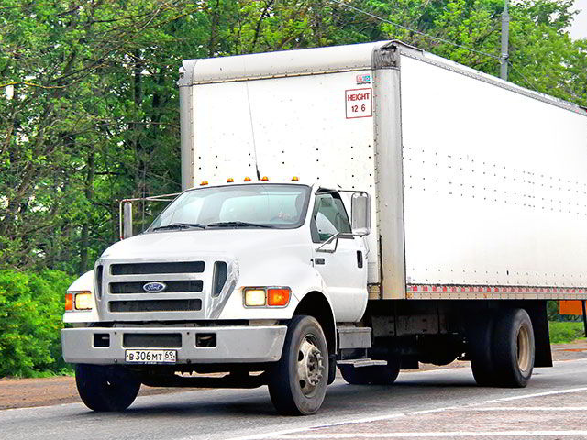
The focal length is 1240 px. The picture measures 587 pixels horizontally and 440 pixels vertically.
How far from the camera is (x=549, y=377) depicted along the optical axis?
1902 centimetres

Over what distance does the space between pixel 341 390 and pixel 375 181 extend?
4.13 m

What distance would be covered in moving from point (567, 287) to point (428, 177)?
484cm

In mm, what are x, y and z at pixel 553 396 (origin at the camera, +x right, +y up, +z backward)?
(2986, -2028, -14155)

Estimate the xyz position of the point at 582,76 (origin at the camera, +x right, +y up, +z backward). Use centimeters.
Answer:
(1264, 627, -5383)

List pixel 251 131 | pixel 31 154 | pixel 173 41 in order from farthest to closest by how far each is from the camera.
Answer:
pixel 173 41 → pixel 31 154 → pixel 251 131

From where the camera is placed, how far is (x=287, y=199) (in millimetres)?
12720

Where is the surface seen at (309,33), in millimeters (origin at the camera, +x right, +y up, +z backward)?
(472, 5491, -36341)

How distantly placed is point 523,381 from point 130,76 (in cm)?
2141

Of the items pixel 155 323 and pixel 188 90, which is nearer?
pixel 155 323

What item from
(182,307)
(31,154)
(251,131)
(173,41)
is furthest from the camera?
(173,41)

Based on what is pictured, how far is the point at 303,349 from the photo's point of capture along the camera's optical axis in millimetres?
11679

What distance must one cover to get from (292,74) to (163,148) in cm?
2084

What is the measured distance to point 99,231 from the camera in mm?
37067

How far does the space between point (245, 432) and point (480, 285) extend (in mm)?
5944

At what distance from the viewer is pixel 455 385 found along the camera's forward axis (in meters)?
17.2

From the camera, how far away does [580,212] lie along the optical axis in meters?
18.8

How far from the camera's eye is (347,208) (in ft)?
43.7

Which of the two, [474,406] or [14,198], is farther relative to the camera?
[14,198]

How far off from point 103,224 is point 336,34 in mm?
9162

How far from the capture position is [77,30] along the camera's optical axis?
2718 centimetres

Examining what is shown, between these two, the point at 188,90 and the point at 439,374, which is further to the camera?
the point at 439,374

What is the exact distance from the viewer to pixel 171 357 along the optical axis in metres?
11.2
